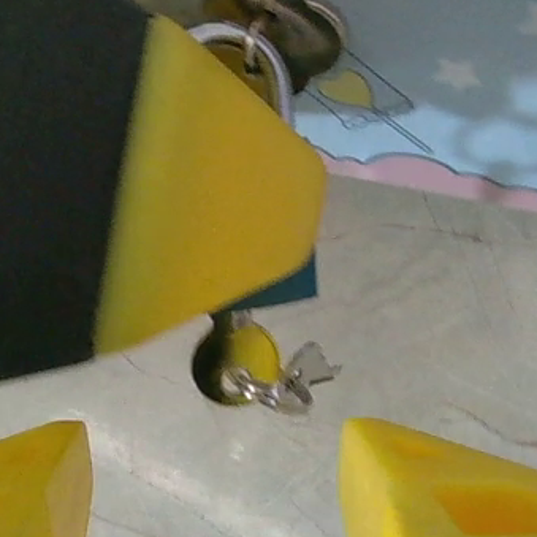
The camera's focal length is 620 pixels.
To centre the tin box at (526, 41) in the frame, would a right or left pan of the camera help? Right
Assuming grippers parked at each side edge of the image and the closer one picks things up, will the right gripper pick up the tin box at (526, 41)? Yes
